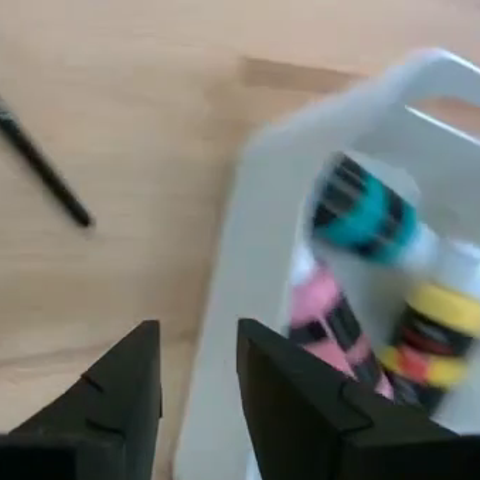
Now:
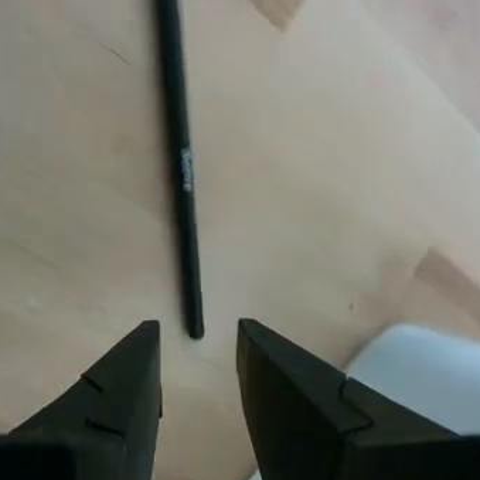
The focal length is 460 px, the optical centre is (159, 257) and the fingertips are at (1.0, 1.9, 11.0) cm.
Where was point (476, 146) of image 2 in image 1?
out of view
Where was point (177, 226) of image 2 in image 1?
[7, 136]
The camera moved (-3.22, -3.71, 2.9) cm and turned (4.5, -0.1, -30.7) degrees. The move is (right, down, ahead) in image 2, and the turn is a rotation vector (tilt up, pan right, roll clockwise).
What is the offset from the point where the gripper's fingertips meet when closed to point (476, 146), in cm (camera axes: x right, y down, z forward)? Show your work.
Same point in image 1: out of view, so can't triangulate
Depth by eye ≈ 16.8 cm
Right of the camera = (x − centre x) × depth / focal length = (476 − 159) × 16.8 / 460 = 11.6 cm
Down from the camera = (y − centre y) × depth / focal length = (146 − 257) × 16.8 / 460 = -4.1 cm
From the fingertips = (right, down, depth) − fingertips = (11.6, -4.1, 16.8) − (1.0, 1.9, 11.0) = (10.6, -6.0, 5.8) cm
Is that point where the fingertips would close? no
